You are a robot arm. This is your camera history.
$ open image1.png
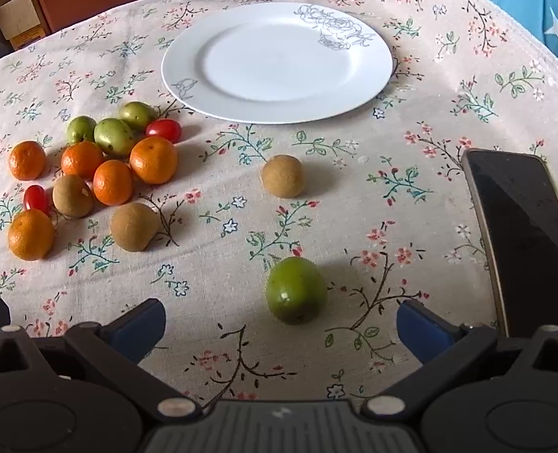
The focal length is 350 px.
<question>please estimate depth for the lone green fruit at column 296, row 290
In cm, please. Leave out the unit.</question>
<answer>16</answer>
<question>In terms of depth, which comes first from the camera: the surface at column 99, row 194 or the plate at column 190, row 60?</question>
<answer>surface at column 99, row 194</answer>
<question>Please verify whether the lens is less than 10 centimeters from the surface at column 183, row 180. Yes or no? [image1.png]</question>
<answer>no</answer>
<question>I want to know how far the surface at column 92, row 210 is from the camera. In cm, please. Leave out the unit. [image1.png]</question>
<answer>22</answer>
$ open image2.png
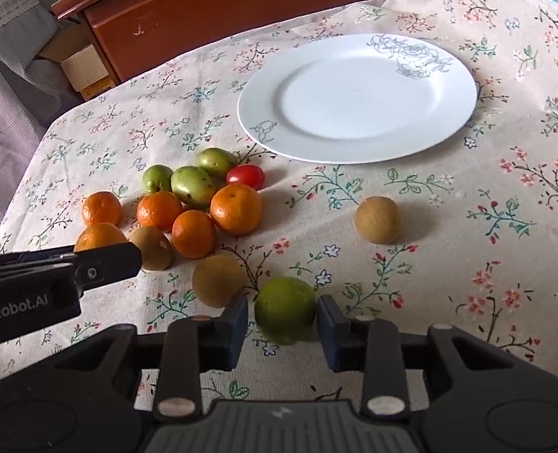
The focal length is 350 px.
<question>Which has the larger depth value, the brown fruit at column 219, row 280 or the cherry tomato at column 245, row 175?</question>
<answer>cherry tomato</answer>
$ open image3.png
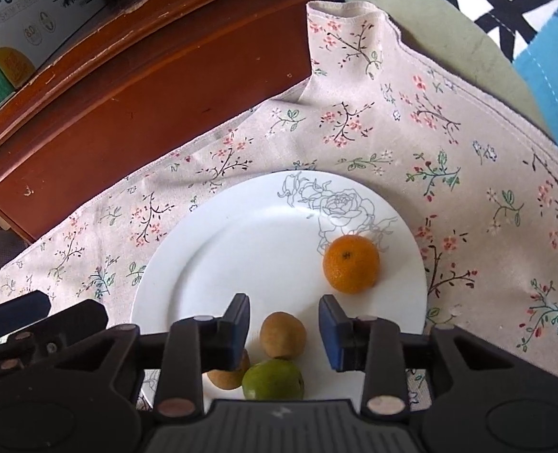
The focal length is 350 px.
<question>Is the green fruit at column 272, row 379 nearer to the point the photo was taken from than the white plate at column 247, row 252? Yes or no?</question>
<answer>yes</answer>
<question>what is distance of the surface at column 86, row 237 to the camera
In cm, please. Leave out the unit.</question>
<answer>35</answer>
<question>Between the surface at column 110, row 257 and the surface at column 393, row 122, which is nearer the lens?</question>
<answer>surface at column 393, row 122</answer>
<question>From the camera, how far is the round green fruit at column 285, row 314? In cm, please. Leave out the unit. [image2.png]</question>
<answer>14</answer>
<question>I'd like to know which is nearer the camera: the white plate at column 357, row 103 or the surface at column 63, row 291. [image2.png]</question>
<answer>surface at column 63, row 291</answer>
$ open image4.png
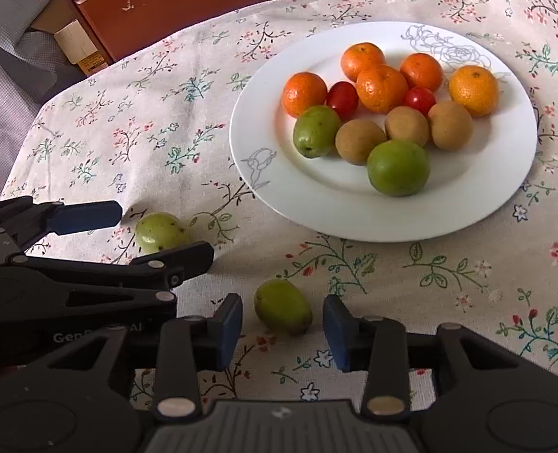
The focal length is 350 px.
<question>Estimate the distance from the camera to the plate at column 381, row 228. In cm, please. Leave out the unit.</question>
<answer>17</answer>
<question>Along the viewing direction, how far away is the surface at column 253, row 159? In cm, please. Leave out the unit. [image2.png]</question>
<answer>27</answer>
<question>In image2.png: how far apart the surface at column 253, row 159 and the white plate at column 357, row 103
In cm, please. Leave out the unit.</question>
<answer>10</answer>
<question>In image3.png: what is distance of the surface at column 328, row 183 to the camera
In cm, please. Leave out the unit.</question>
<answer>26</answer>
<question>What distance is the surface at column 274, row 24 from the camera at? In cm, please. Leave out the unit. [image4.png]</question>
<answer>30</answer>
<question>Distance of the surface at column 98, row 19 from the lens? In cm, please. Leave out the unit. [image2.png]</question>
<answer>37</answer>
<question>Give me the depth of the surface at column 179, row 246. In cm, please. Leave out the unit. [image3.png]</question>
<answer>28</answer>
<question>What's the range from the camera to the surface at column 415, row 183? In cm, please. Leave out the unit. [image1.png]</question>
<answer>22</answer>
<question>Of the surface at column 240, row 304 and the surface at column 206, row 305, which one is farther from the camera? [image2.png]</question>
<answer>surface at column 206, row 305</answer>
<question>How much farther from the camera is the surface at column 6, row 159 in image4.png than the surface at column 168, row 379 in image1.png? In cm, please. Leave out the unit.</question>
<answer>36</answer>
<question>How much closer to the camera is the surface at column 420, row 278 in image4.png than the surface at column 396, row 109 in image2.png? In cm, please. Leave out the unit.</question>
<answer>10</answer>
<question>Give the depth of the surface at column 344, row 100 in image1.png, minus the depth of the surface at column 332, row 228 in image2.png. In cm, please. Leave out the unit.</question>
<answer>4</answer>
